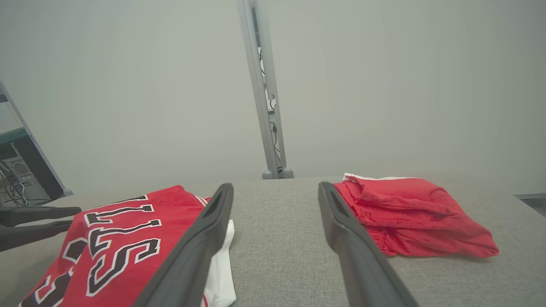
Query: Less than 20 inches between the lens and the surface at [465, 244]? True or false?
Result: True.
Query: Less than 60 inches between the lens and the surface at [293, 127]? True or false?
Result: True.
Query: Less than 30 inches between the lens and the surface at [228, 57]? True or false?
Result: True.
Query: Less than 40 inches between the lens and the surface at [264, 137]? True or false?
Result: True.
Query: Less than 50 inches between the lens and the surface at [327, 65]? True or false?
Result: True.
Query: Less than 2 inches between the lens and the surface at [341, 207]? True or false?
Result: False.
